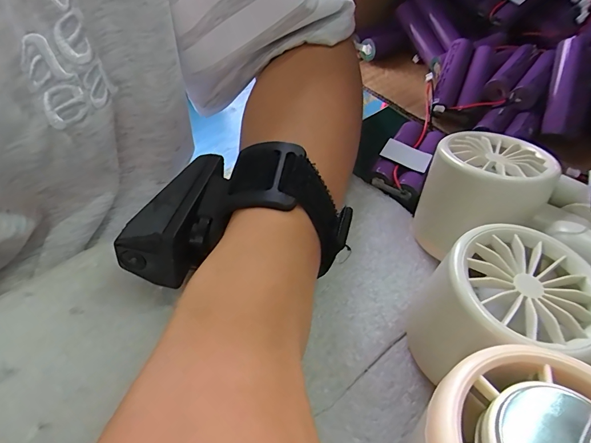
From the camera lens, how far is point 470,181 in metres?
0.17

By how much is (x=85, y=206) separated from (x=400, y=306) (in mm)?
180

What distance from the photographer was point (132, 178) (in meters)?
0.22

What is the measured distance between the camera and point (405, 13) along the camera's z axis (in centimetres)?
34.1

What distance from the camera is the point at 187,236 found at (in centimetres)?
16.3

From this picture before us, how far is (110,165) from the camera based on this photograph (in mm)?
200

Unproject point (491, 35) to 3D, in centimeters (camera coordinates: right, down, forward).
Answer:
(17.0, -16.1, 31.9)

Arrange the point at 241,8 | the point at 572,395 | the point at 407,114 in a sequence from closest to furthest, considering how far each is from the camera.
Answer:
the point at 572,395, the point at 241,8, the point at 407,114

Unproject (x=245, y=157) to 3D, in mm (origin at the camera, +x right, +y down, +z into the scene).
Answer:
(-21, -27, 155)

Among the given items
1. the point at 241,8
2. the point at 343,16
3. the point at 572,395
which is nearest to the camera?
the point at 572,395

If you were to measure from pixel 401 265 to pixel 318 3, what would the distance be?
5.95 inches

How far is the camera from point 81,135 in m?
0.18

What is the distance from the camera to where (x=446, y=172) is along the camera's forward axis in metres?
0.18

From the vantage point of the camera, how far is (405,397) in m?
0.15

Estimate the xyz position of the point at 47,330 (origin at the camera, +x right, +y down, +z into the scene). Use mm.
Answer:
(-108, 47, 161)

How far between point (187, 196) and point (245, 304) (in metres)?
0.08

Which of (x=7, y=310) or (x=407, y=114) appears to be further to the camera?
(x=407, y=114)

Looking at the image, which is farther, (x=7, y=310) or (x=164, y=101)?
(x=164, y=101)

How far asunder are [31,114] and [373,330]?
6.97 inches

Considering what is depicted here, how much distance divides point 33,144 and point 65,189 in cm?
3.8

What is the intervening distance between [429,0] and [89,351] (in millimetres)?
391

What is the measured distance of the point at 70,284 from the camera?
6.92 inches

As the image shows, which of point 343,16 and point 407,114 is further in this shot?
point 407,114
